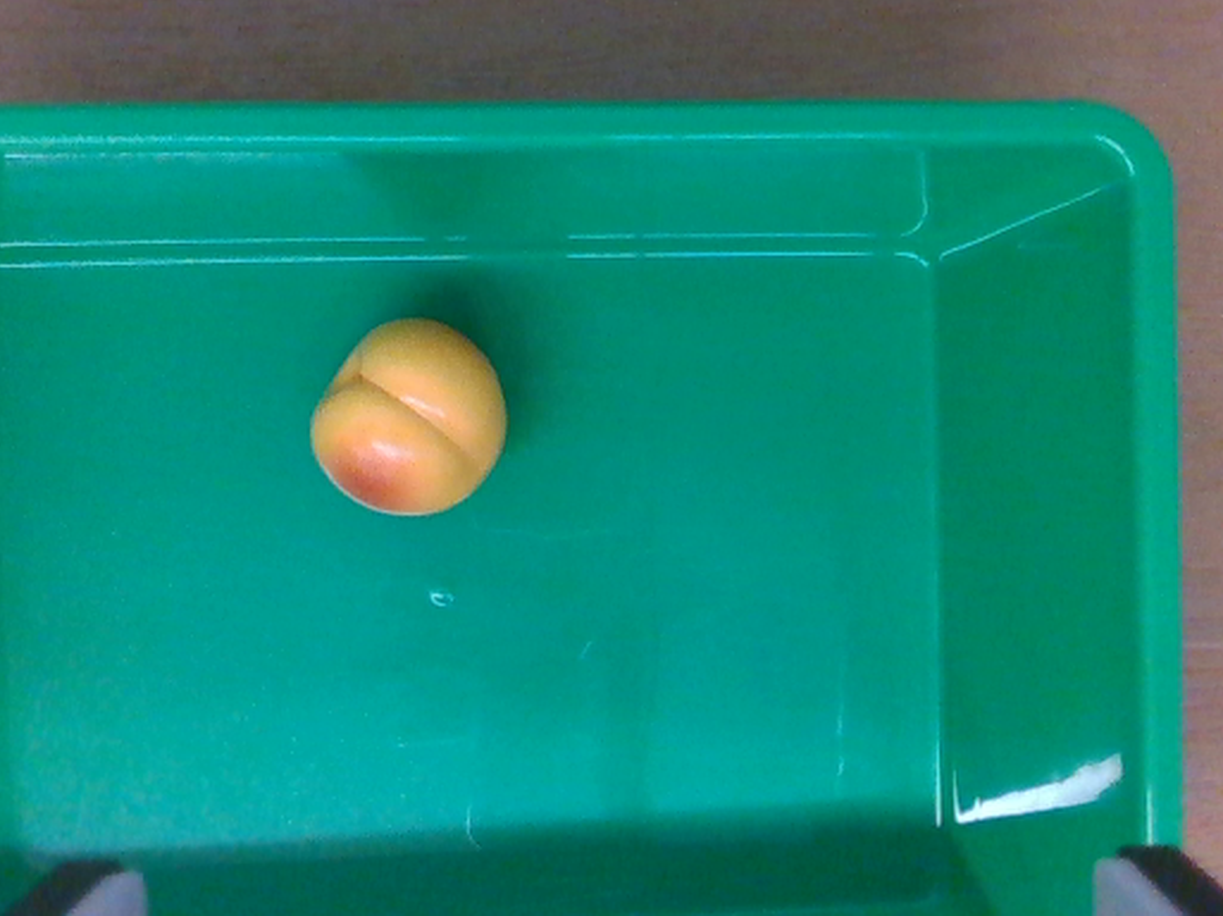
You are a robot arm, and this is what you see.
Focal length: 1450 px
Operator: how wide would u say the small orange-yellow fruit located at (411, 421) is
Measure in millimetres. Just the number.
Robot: 56
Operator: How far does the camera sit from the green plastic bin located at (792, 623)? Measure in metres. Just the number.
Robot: 0.504
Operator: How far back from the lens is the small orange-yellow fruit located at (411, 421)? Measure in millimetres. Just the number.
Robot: 446
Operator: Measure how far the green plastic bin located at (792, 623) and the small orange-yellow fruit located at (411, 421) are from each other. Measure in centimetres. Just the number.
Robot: 15.5
